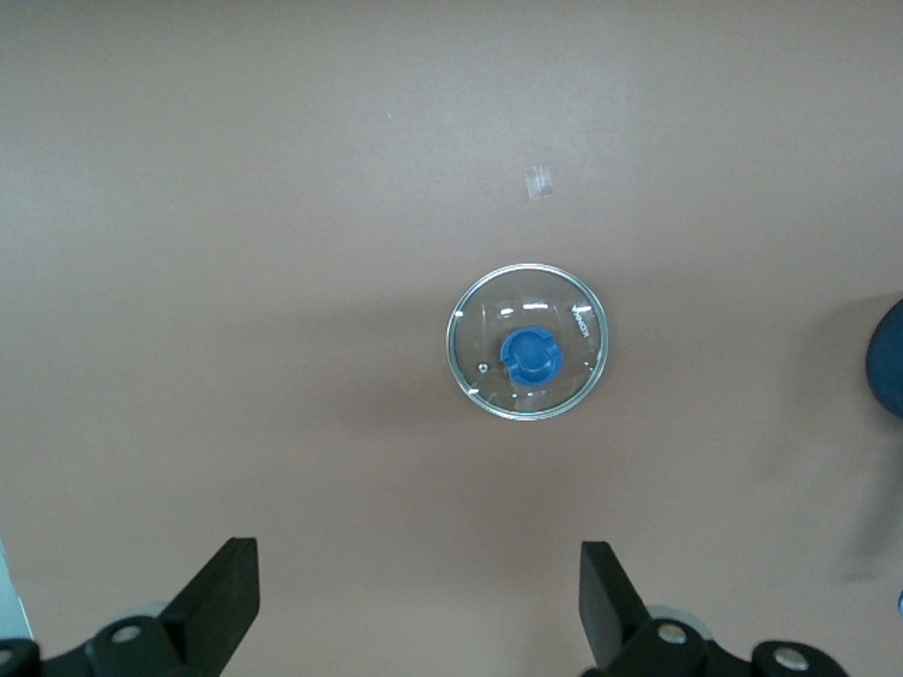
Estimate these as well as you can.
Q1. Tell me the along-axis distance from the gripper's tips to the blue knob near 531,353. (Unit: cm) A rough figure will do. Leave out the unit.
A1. 38

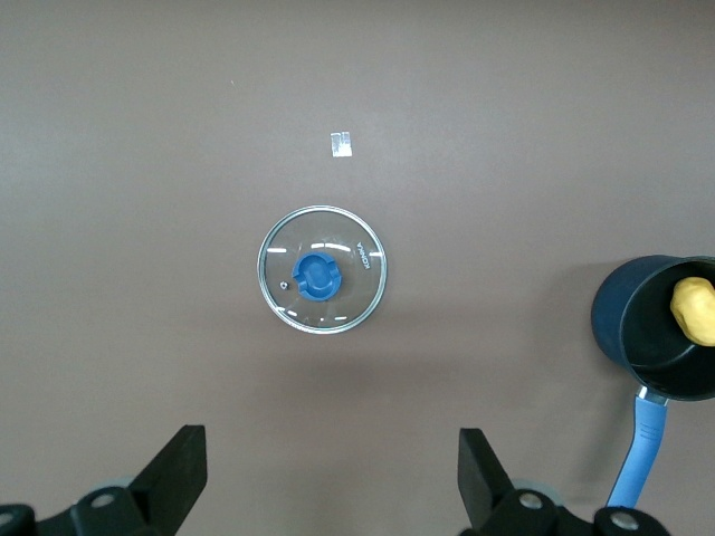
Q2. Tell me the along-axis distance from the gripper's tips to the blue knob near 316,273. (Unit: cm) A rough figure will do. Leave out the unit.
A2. 37

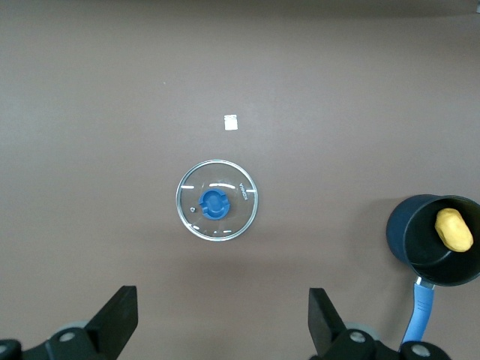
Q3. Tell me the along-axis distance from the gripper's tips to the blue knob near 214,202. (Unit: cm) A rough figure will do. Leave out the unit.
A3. 40

